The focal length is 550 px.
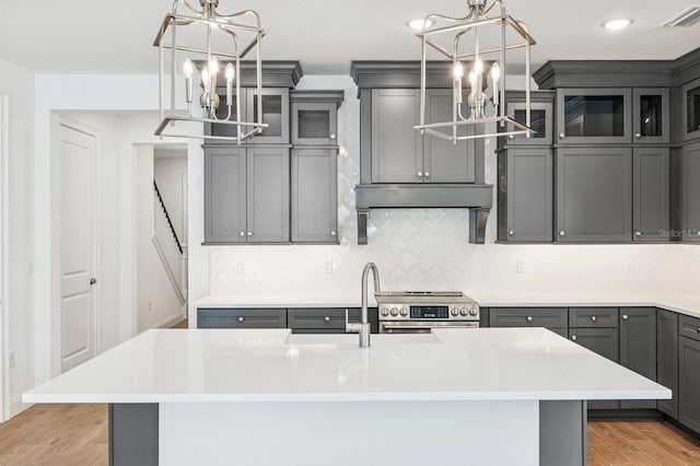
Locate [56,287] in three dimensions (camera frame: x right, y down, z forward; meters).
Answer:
(-2.45, 0.45, 4.57)

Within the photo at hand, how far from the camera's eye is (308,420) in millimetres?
2123

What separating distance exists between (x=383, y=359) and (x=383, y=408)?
20cm

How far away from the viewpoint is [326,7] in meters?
3.11

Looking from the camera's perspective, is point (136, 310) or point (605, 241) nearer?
point (605, 241)

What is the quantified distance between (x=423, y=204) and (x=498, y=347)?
181cm

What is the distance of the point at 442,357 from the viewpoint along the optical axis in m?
2.28

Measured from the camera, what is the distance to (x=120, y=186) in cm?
586

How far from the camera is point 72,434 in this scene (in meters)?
3.83

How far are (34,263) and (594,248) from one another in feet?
15.0

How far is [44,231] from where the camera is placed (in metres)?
4.48

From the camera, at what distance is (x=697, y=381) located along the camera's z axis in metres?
3.60

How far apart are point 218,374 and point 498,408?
42.5 inches

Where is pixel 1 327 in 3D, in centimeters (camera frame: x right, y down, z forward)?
(-258, 70, 407)

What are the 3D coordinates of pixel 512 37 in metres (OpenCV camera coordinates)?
(1.11, -1.34, 3.76)

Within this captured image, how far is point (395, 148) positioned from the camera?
416 cm

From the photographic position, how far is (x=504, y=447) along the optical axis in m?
2.14

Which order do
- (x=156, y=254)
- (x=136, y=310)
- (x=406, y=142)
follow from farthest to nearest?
(x=156, y=254) > (x=136, y=310) > (x=406, y=142)

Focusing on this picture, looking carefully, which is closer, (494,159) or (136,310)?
(494,159)

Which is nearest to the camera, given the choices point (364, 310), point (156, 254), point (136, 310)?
point (364, 310)

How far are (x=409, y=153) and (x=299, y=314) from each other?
4.78 ft

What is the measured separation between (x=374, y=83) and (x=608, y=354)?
2.64 meters
